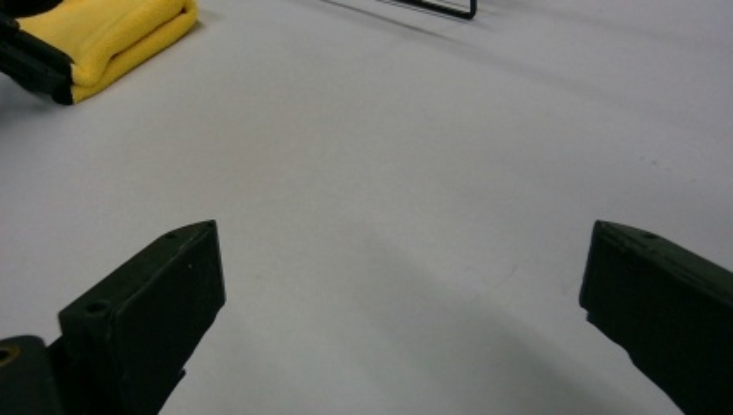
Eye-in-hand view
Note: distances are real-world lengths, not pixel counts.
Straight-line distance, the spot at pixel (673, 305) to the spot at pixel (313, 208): 14.2 cm.
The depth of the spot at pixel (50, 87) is 28.9 cm.
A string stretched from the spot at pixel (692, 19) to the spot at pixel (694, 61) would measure 4.0 cm.
